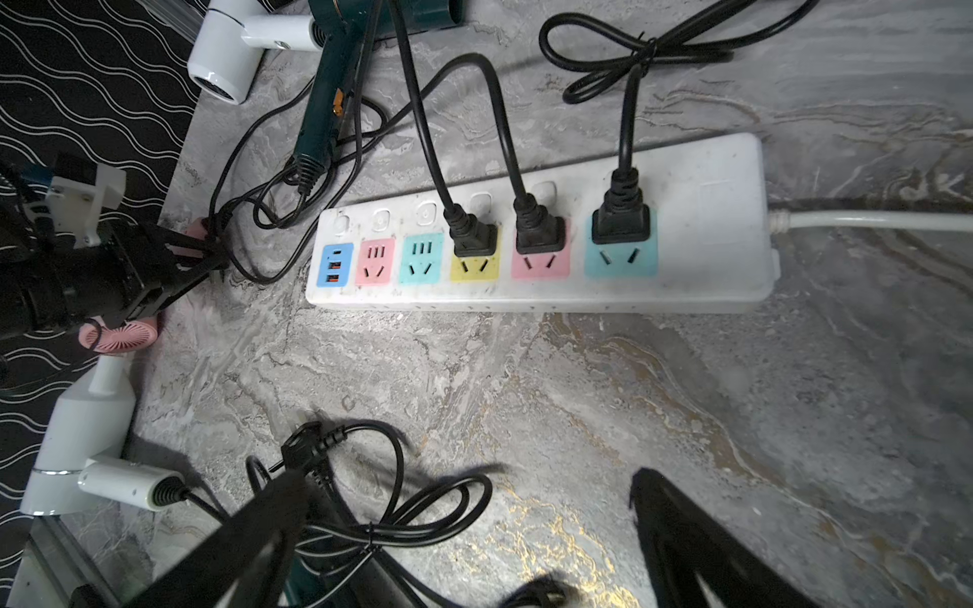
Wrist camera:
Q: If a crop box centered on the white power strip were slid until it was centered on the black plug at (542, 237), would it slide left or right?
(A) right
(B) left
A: B
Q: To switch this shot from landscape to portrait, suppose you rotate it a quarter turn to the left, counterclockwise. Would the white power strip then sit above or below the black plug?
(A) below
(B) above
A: B
